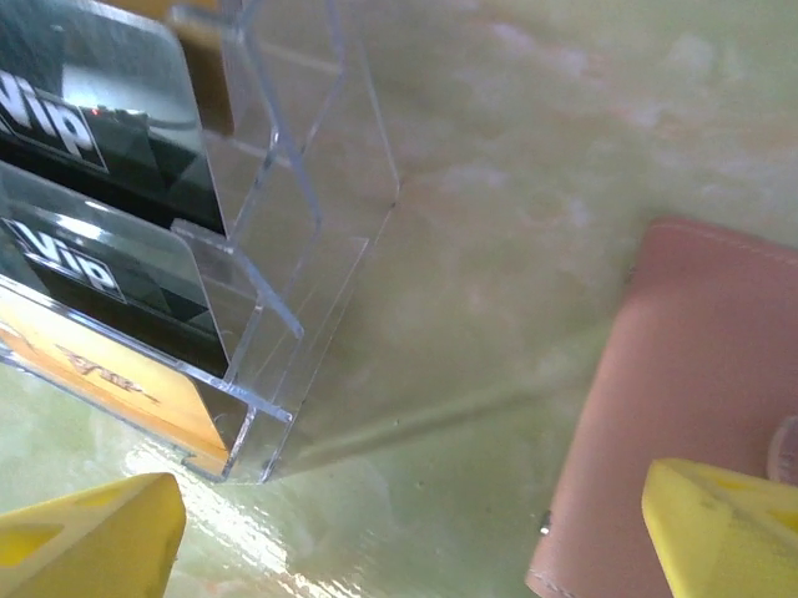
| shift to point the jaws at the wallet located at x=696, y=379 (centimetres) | right by 7.2, up by 0.3 |
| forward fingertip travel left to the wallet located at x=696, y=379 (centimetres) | 3.3 |
